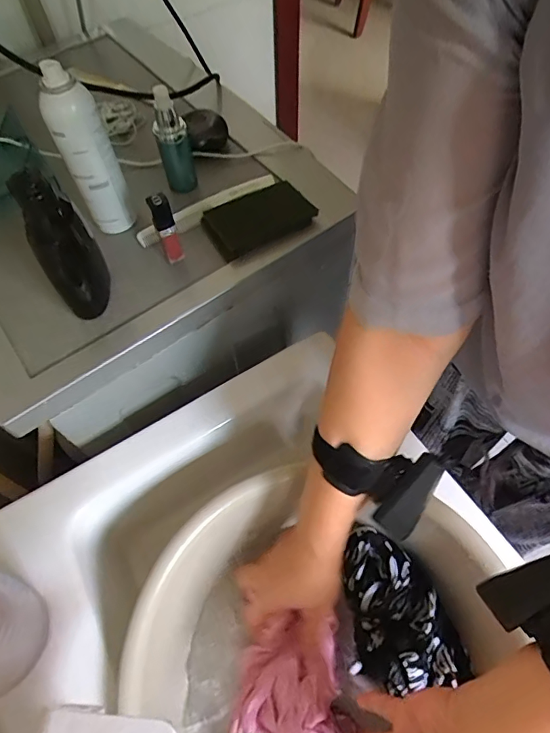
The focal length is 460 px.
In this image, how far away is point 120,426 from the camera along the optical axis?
52.6 centimetres

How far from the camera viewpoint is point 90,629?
388 millimetres

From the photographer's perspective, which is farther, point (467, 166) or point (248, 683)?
point (248, 683)

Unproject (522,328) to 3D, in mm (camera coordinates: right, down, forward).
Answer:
(136, -21, 254)

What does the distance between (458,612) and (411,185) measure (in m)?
0.393

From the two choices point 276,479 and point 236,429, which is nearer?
point 276,479

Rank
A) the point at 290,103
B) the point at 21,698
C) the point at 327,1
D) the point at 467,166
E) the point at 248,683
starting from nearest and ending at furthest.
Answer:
the point at 467,166
the point at 21,698
the point at 248,683
the point at 290,103
the point at 327,1

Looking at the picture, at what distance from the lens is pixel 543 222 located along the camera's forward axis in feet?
0.667

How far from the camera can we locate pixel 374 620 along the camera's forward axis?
0.426 meters

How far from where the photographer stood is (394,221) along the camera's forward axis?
0.256m

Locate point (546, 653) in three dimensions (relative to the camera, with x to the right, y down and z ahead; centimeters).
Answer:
(16.0, 16.9, 27.1)

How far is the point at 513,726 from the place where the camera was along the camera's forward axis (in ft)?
0.859

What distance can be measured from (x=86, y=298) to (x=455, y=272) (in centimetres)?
34.3

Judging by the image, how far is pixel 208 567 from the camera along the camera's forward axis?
440 millimetres

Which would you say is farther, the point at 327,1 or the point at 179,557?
the point at 327,1

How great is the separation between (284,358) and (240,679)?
321 millimetres

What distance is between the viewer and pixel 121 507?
46.4 cm

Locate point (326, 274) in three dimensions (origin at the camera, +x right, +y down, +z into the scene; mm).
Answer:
(64, -115, 580)

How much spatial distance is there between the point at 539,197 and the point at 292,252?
32.2 centimetres

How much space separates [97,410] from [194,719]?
301mm

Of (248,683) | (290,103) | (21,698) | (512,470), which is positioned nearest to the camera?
(21,698)

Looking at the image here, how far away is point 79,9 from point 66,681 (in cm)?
83.5

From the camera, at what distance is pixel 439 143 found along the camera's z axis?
0.711 ft
